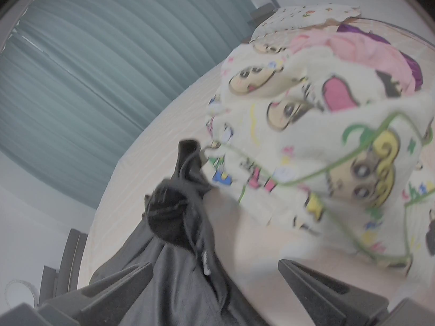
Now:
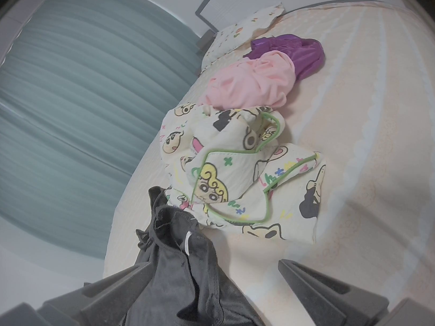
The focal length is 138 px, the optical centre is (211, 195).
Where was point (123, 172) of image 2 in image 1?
[135, 125]
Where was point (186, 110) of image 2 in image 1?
[273, 50]
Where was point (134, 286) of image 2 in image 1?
on the gripper
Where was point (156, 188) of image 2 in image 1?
[192, 142]
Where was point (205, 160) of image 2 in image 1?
[389, 123]
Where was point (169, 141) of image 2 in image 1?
[246, 75]
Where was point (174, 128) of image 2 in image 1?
[251, 64]
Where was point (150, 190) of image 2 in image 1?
[182, 143]
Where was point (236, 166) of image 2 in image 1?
[412, 158]
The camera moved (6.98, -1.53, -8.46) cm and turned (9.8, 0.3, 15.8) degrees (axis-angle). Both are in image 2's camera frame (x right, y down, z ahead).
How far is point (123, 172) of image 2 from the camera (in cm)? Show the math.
Match in image 1: (135, 125)
Lens distortion: too large to triangulate
Depth by eye ≈ 140.4 cm
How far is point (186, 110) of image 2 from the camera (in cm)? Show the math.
Match in image 1: (273, 50)
Lens distortion: too large to triangulate
Depth by eye ≈ 21.4 cm
